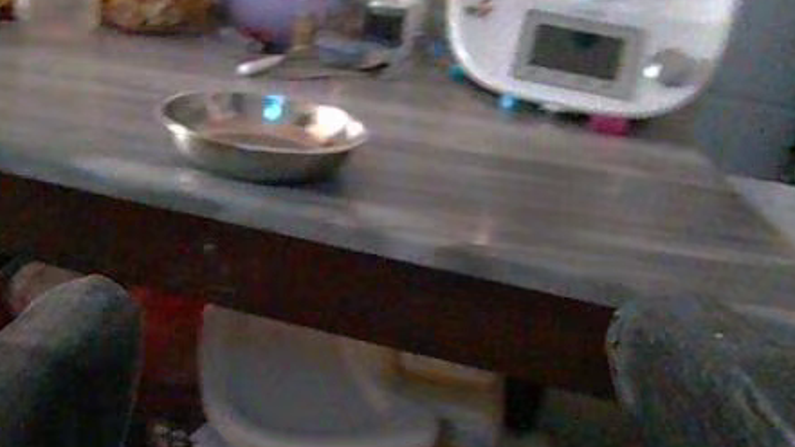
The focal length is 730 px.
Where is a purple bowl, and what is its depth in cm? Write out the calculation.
Position in the image: (265, 8)
Opposite edges: (226, 3), (322, 20)
Span in pixels = sqrt((322 - 226)^2 + (20 - 3)^2) = 97 px
Physical span ≈ 11.2 cm
Distance = focal length * physical span / span in pixels = 730 * 11.2 / 97 = 84.3 cm
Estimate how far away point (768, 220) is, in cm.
51.2
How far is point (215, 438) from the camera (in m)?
0.853
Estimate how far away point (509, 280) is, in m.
0.384
